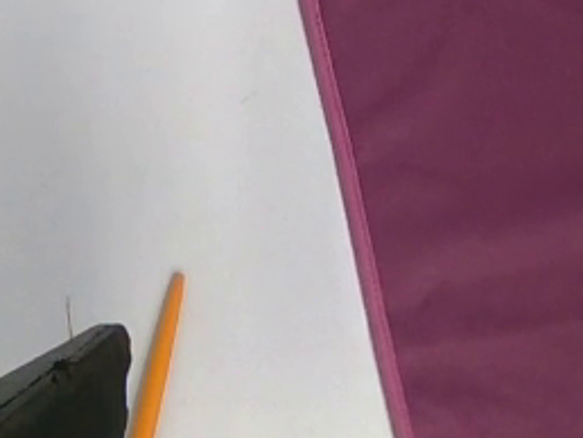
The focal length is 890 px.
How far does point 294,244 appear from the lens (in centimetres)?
35.7

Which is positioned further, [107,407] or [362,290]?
[362,290]

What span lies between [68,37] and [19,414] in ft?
0.90

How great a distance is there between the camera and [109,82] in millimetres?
359

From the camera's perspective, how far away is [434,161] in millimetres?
368

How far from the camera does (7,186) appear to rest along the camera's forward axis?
0.35 meters

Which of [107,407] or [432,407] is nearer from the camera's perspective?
[107,407]

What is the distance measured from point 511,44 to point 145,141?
163 mm

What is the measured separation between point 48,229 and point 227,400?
0.10 metres

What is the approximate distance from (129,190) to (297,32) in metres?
0.10

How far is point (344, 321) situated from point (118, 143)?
11.5 cm

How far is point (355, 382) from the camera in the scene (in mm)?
352

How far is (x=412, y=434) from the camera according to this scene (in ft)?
1.15

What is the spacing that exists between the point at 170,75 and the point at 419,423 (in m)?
0.17

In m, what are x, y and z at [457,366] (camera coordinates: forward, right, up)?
(0.356, 0.069, -0.062)

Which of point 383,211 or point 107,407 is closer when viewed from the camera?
point 107,407

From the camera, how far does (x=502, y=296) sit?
0.36 metres

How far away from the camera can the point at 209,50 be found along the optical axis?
36.5 cm

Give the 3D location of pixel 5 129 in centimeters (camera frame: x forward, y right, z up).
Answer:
(35.2, -11.0, 3.4)

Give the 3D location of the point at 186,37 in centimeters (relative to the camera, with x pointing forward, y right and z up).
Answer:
(36.5, -4.2, 7.4)

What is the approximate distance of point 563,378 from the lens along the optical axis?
36.0 centimetres
